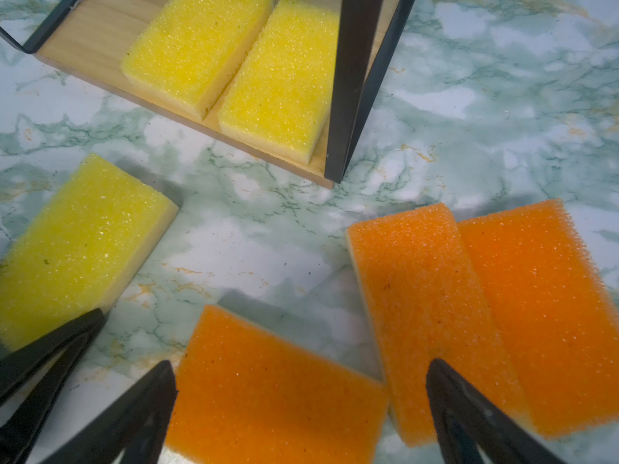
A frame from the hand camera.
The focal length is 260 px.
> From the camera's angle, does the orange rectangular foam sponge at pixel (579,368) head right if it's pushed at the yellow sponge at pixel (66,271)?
no
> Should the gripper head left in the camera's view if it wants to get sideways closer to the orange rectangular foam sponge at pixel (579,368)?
no
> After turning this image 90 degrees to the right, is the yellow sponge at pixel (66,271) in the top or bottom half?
top
